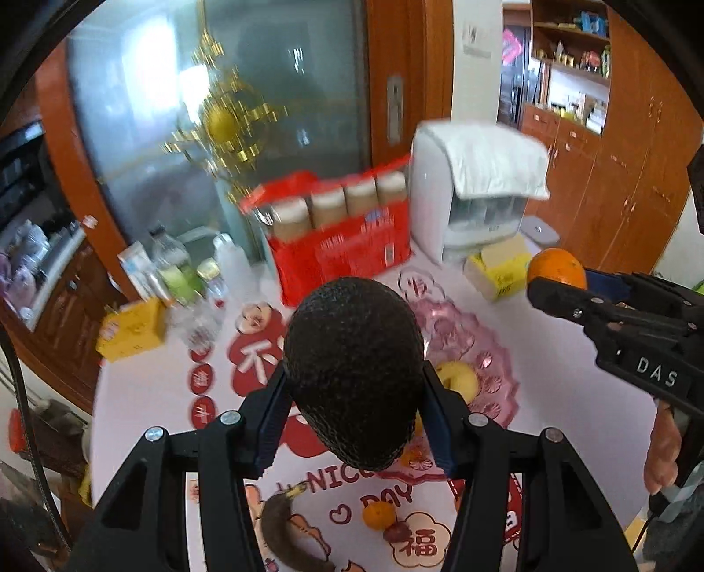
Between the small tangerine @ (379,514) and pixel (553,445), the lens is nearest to pixel (553,445).
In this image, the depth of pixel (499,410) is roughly 29.6 centimeters.
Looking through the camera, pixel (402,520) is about 25.5 centimeters away.
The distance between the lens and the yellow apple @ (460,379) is 32.0 centimeters.
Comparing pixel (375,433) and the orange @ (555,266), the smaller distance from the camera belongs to pixel (375,433).
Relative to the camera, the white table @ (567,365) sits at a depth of 37.4 centimeters.
